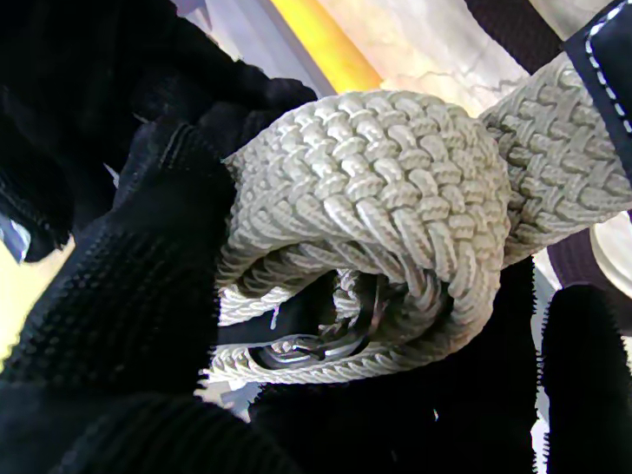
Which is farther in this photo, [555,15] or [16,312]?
[16,312]

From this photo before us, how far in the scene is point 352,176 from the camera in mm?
86

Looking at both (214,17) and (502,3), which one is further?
(214,17)

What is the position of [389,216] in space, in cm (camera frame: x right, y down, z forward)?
(1.3, -0.4, 8.2)

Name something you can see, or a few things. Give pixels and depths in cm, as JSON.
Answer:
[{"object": "roll", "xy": [371, 202], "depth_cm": 8.2}]

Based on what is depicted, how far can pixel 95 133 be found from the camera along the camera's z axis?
7.25 inches

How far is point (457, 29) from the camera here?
0.345m

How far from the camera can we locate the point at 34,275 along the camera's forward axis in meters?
0.612

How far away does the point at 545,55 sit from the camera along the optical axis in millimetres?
215

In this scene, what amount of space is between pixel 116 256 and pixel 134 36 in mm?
139

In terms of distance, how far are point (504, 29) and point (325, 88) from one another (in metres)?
0.447

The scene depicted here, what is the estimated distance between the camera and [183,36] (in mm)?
195

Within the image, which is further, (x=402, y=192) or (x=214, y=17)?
(x=214, y=17)

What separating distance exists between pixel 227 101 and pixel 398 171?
0.125 metres

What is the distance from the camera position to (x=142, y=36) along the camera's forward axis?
0.601 ft

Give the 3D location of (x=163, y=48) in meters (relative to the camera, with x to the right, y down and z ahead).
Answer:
(-0.057, -0.072, 0.188)

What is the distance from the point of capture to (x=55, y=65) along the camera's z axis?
0.534ft

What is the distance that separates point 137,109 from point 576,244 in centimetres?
27.3
